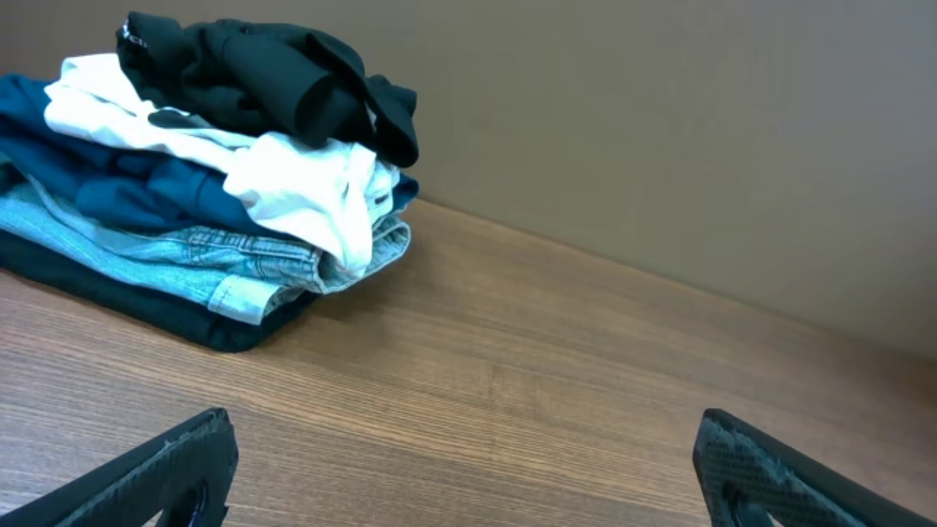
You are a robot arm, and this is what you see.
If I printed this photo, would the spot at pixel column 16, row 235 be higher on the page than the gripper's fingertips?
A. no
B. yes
B

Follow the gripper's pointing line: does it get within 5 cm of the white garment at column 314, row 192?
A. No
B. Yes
A

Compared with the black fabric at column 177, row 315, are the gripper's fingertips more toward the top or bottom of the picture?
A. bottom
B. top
A

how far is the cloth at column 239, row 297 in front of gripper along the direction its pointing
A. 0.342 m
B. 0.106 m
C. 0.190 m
C

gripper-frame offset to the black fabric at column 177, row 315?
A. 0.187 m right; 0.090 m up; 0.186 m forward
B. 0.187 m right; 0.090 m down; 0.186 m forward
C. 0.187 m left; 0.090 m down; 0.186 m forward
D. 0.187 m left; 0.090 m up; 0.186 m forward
C

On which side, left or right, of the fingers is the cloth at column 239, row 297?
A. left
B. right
A

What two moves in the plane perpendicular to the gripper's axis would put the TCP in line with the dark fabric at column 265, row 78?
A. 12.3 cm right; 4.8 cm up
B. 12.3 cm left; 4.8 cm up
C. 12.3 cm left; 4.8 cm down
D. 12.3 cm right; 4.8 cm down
B

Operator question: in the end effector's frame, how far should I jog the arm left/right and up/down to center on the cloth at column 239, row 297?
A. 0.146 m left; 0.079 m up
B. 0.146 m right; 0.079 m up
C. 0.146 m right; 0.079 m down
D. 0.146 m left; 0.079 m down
D

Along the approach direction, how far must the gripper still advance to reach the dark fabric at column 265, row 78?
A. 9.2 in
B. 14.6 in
A

